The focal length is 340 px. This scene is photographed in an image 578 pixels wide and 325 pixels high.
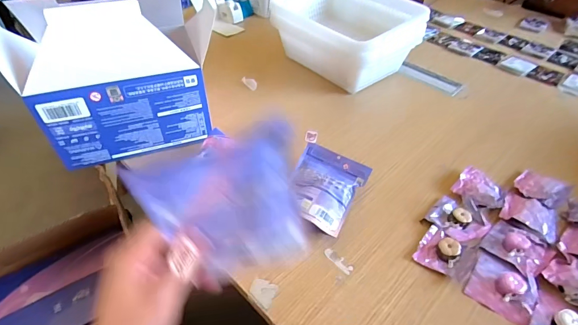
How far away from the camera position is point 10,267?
2.381ft

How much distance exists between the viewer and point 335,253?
21.57 inches

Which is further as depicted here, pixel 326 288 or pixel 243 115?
pixel 243 115

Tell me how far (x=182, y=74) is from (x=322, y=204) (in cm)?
34.0

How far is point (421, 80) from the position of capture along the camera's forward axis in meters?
0.933

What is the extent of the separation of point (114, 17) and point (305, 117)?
43.0 centimetres

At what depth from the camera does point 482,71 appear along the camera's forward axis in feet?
3.193

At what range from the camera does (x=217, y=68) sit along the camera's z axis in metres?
0.922

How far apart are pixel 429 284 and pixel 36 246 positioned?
0.708 metres

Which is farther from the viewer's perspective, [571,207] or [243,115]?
[243,115]

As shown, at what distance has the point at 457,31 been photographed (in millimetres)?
1213

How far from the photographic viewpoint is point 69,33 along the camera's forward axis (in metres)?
0.525

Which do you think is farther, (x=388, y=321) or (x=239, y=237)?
(x=388, y=321)

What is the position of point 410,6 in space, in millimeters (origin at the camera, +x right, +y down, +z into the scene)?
(308, -396, 858)

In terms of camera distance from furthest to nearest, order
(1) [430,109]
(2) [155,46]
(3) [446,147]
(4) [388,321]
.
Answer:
1. (1) [430,109]
2. (3) [446,147]
3. (2) [155,46]
4. (4) [388,321]

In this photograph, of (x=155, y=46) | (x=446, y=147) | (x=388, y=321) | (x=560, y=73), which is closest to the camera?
(x=388, y=321)

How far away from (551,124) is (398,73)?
1.332ft

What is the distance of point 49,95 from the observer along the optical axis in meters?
0.554

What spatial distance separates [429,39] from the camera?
114.5 centimetres

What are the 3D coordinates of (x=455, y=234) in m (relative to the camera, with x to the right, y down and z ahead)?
(0.273, 0.118, 0.556)

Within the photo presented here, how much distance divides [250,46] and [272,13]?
0.160 m

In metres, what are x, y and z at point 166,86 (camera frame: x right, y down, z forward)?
(-0.222, -0.137, 0.612)

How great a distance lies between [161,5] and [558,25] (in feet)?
4.638
